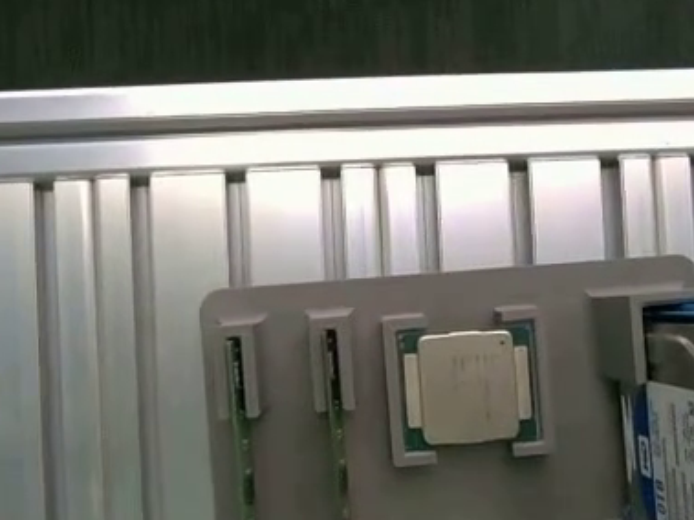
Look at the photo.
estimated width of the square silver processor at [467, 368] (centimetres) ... 4
